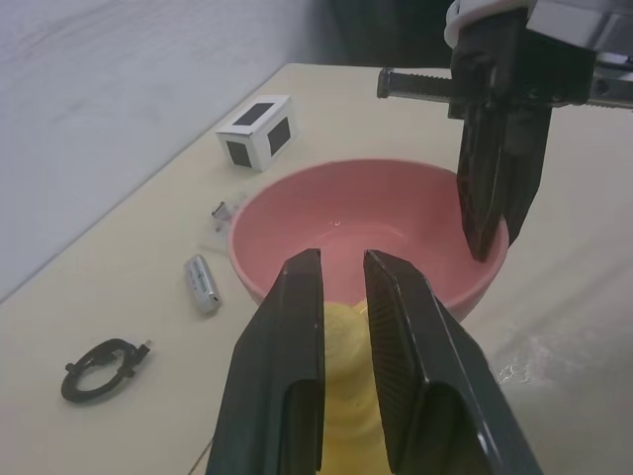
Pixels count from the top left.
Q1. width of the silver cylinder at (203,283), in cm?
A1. 2.8

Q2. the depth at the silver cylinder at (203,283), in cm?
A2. 38.3

